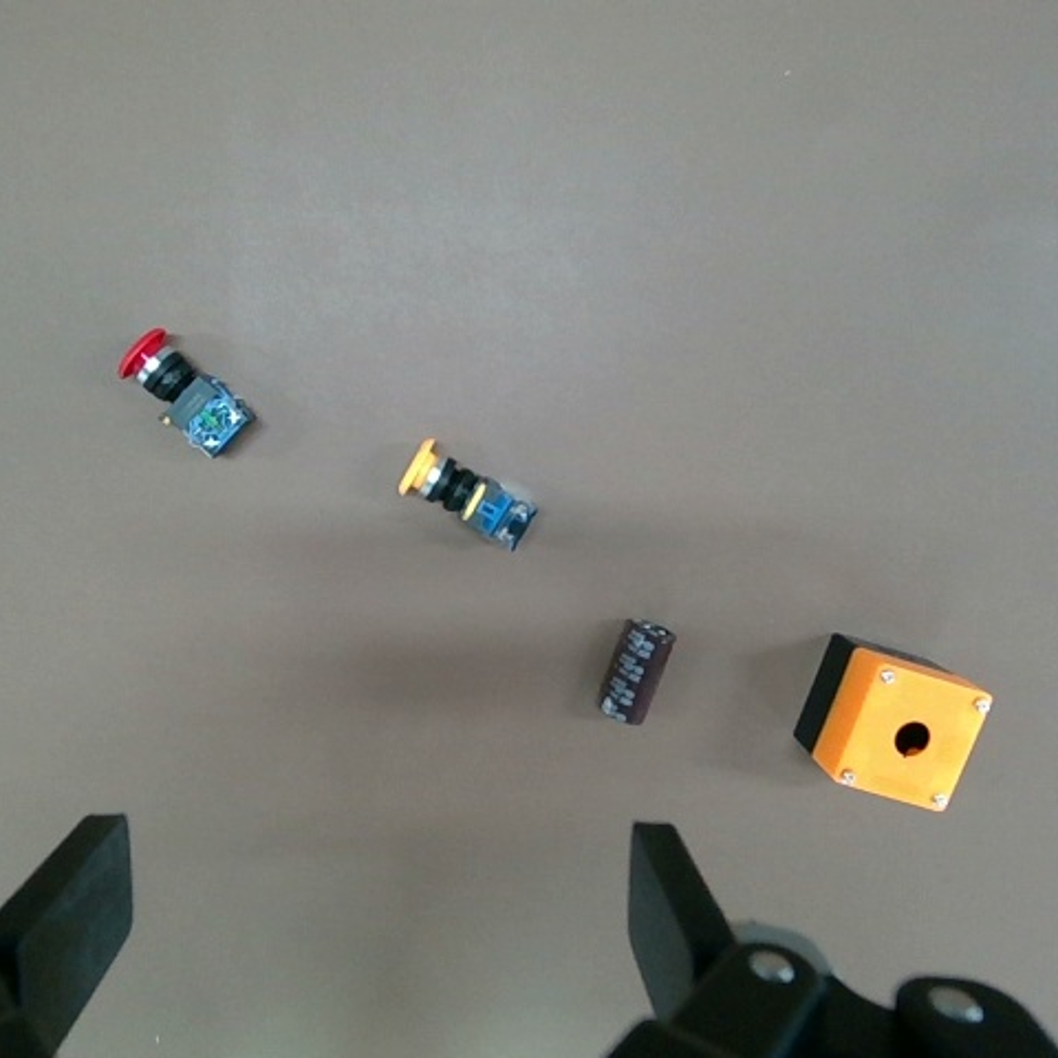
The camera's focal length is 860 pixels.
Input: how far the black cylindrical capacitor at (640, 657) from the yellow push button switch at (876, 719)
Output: 13.8 centimetres.
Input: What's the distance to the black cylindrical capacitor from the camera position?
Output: 52.7 centimetres.
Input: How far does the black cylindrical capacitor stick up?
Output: 2.8 centimetres.
